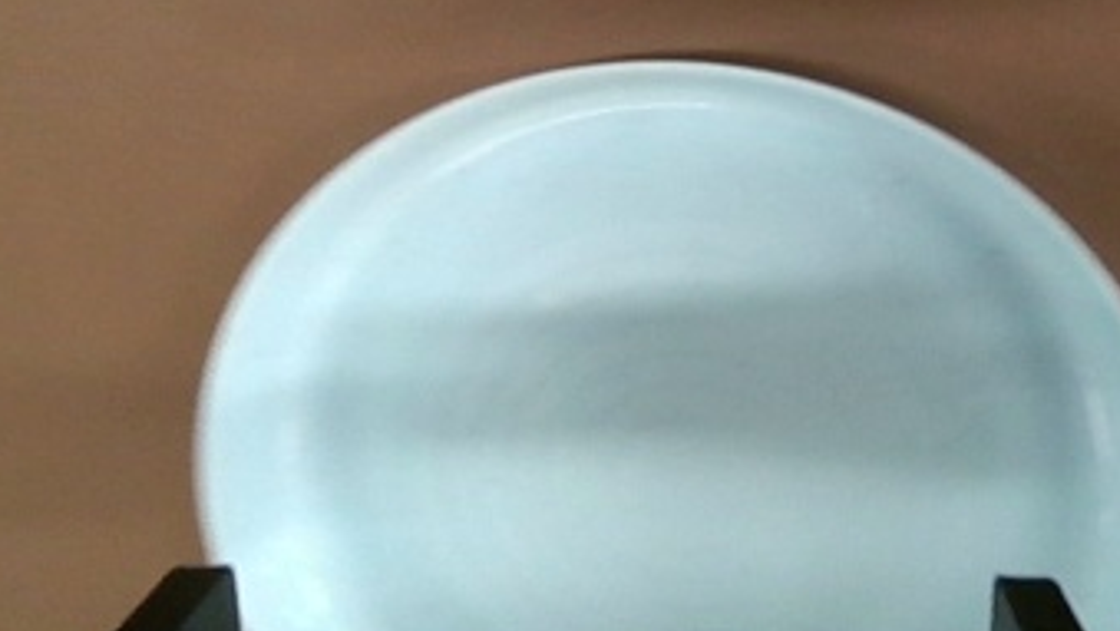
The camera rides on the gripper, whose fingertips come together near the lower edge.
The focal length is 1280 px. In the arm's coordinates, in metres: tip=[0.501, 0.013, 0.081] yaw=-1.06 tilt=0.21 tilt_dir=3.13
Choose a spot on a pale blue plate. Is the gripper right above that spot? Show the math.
Pale blue plate: at (649, 401)
Spot straight below the gripper: (696, 330)
Offset right in the image ≈ -0.010 m
Offset up in the image ≈ -0.015 m
Image right, in the arm's axes = (cos(yaw), sin(yaw)) = (cos(-1.06), sin(-1.06)) = (0.489, -0.872)
Image up, in the arm's axes = (-sin(yaw), cos(yaw)) = (0.872, 0.489)
Move = offset right × image right + offset up × image up = -0.010 × (0.489, -0.872) + (-0.015) × (0.872, 0.489) = (-0.018, 0.001) m
Goal = tip + move = (0.501, 0.013) + (-0.018, 0.001) = (0.483, 0.014) m
Length of the move = √((-0.018)² + 0.001²) = 0.018 m
Lined up (within 0.02 m)? 0.018 < 0.02, so yes
